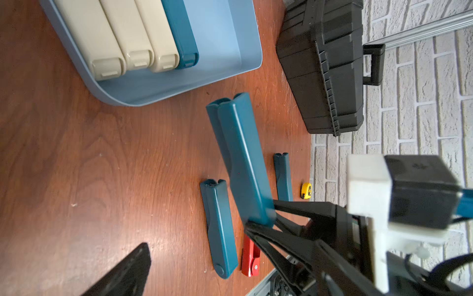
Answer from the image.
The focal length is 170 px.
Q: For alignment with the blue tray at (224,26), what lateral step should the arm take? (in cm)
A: left 1.5 cm
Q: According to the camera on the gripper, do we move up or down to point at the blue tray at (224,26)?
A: up
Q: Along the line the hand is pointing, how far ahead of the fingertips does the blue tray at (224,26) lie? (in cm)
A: 27.8 cm
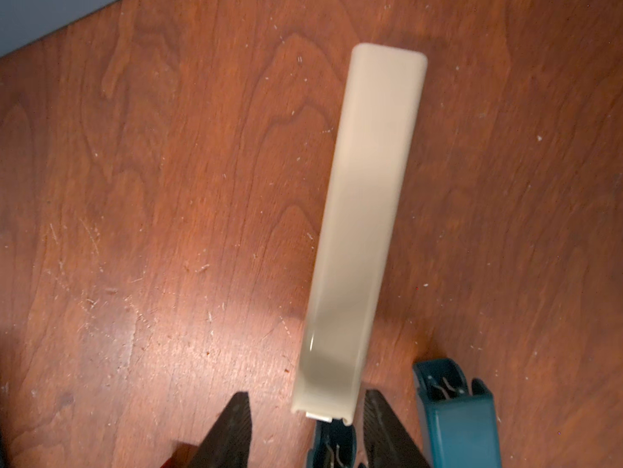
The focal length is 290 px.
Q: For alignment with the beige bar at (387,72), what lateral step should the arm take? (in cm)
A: right 2.5 cm
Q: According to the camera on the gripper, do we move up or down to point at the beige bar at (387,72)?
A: up
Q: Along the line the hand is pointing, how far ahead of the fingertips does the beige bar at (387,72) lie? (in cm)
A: 5.2 cm
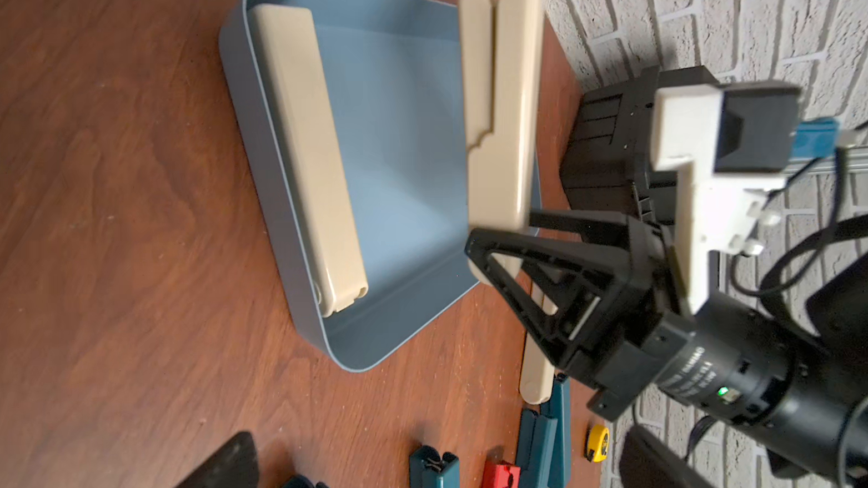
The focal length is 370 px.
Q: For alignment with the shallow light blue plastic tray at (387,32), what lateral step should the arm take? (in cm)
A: left 4.1 cm
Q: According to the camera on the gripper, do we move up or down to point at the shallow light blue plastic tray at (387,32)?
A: up
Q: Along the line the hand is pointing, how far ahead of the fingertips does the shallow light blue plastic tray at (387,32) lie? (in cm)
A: 23.4 cm
